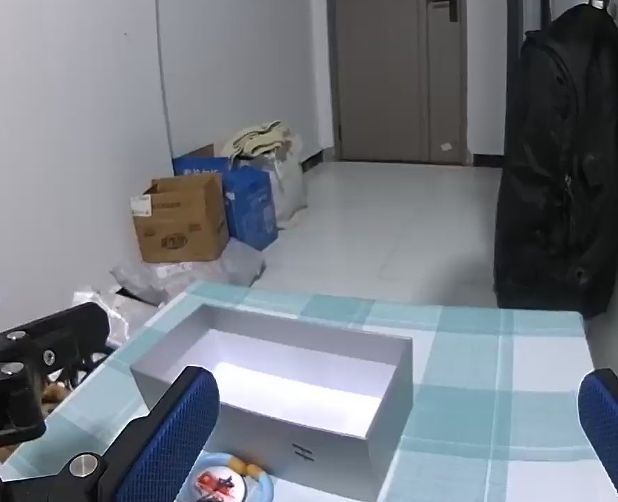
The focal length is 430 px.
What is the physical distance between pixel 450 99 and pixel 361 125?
575 mm

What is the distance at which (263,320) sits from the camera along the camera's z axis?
1.092 feet

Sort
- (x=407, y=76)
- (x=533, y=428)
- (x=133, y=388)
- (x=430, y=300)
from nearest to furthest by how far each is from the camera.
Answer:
(x=533, y=428)
(x=133, y=388)
(x=430, y=300)
(x=407, y=76)

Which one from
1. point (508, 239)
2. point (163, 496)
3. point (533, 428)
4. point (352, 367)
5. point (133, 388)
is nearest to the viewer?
point (163, 496)

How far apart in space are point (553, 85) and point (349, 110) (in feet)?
7.514

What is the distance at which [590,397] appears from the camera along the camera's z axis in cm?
8.4

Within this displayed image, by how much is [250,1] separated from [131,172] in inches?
40.31

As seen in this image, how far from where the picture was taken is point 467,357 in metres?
0.339

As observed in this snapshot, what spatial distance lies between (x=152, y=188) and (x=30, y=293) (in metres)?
0.521

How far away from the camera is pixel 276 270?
145.3 cm

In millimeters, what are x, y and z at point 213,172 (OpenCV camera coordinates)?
(-325, -256, 1409)

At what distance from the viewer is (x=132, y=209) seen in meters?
1.237

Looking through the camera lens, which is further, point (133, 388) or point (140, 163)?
point (140, 163)

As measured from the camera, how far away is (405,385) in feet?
0.895

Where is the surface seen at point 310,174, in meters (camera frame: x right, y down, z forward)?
(0.002, -0.434, 2.464)

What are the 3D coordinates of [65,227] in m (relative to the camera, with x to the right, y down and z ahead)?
(-0.695, -0.061, 1.080)

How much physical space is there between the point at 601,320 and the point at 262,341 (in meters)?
0.485

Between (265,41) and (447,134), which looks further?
(447,134)

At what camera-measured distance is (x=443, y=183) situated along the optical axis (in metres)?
2.120

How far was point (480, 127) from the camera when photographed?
7.494 feet

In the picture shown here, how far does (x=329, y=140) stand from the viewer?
2684mm

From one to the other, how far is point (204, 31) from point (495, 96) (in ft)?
5.281

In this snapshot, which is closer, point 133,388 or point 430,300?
point 133,388
